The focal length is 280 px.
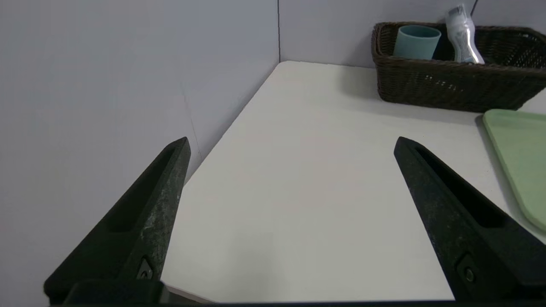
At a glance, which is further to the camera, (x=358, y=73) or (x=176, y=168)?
(x=358, y=73)

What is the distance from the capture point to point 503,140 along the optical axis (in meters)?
0.42

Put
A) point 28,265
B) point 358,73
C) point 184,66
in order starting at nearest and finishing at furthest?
point 28,265 < point 184,66 < point 358,73

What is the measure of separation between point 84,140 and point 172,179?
203mm

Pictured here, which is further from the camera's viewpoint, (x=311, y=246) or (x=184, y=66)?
(x=184, y=66)

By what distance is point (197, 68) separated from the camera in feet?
1.28

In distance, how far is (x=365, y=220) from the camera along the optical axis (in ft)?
1.10

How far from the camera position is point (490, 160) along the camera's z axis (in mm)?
396

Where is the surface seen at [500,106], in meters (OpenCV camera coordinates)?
(0.401, -0.078, 0.474)

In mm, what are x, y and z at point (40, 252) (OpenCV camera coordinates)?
(-196, 86, 233)

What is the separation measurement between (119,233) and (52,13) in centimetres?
21.9

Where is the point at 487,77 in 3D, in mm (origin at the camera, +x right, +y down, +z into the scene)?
(345, -118, 432)

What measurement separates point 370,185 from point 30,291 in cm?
37.8

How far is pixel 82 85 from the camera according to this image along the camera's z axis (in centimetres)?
23.7

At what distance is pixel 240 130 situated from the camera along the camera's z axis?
1.620ft

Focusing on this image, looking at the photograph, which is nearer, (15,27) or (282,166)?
(15,27)

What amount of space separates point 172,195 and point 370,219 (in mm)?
294

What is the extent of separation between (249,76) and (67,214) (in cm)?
40.5

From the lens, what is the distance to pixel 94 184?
0.27 meters

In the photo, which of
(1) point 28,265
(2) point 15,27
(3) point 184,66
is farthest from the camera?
(3) point 184,66

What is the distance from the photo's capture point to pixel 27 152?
0.21m

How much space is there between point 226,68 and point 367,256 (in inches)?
14.03

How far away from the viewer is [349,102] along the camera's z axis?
544 millimetres
